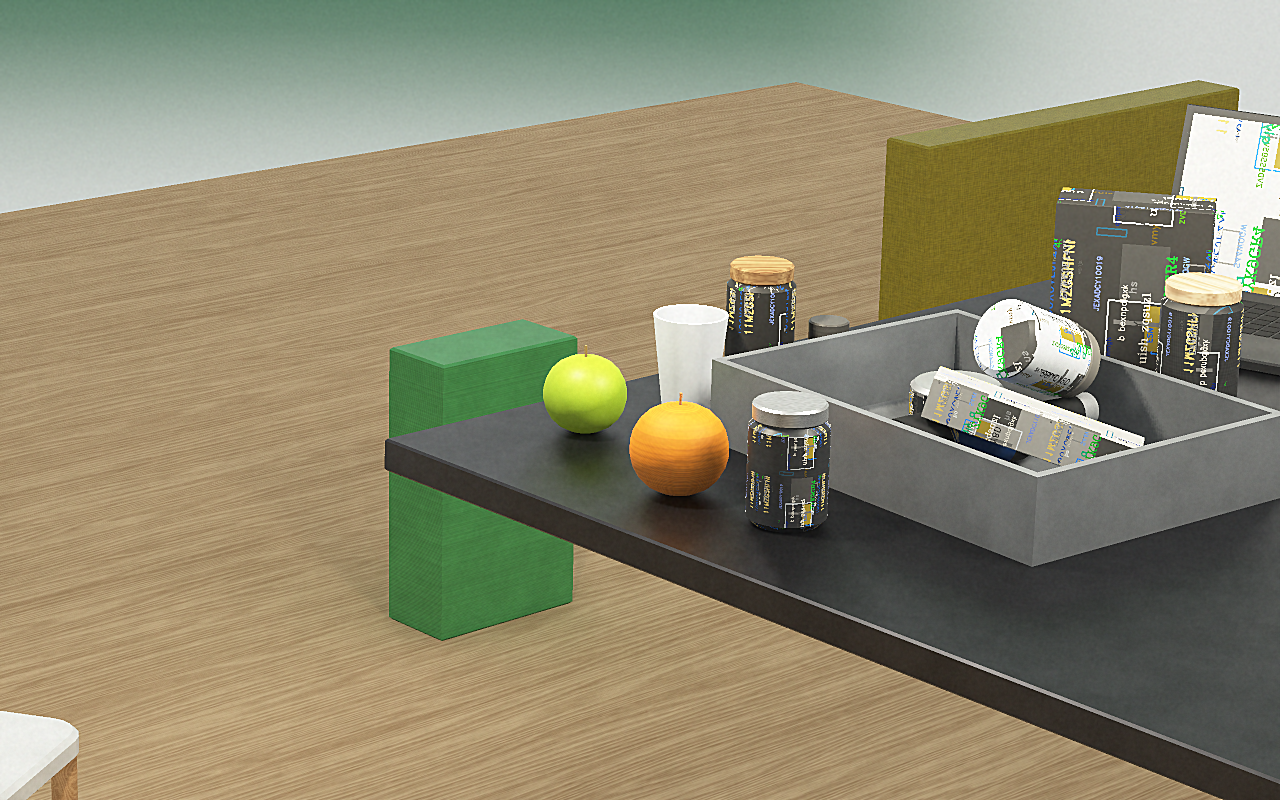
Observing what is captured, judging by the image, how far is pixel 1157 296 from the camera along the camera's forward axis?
2.908 metres

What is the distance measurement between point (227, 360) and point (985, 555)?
155.71 inches

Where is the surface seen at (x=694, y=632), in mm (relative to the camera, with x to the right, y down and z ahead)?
(85, 363, 4990)

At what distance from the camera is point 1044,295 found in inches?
131.74

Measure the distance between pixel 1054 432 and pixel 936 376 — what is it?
4.29 inches

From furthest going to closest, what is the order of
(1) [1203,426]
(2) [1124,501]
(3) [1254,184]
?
(3) [1254,184]
(1) [1203,426]
(2) [1124,501]

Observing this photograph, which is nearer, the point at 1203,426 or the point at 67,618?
the point at 1203,426

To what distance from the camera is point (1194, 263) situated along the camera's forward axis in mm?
2892

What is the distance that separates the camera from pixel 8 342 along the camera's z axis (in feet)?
21.146

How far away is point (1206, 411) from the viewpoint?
9.064 ft

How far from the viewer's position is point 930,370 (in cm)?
298.4

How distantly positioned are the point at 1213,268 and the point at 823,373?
613mm

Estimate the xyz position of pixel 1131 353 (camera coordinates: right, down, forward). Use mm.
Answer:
(450, -43, 2928)

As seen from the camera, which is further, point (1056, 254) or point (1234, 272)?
point (1234, 272)

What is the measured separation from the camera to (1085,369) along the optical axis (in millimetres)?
2792

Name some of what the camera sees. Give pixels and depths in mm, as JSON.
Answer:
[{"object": "box", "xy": [1020, 421], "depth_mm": 2678}, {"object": "cup", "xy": [688, 350], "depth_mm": 2875}]

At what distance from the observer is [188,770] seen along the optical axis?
174.61 inches

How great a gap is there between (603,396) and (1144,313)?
0.508 meters
